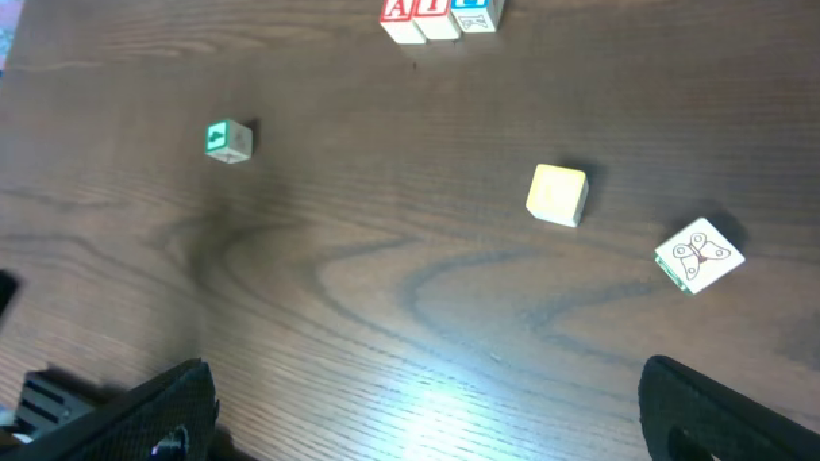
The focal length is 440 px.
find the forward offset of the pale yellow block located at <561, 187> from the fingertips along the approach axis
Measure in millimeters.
Looking down the gripper's axis, the fingertips are behind the pale yellow block located at <561, 187> by 178 mm.
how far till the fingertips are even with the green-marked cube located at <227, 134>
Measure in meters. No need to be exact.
Only counting the approach direction, the green-marked cube located at <227, 134> is forward of the fingertip plane by 0.33 m.
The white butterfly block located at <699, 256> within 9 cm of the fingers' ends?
No.
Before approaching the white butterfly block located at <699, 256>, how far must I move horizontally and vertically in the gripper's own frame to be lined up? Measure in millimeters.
The in-plane displacement from the gripper axis to the white butterfly block located at <699, 256> amounts to 145 mm to the right and 35 mm down.
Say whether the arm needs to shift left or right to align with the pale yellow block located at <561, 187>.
Compared with the jaws, the pale yellow block located at <561, 187> is off to the right.
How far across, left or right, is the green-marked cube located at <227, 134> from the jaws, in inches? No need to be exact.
The lateral shift required before the jaws line up with the green-marked cube located at <227, 134> is 7 in to the left.
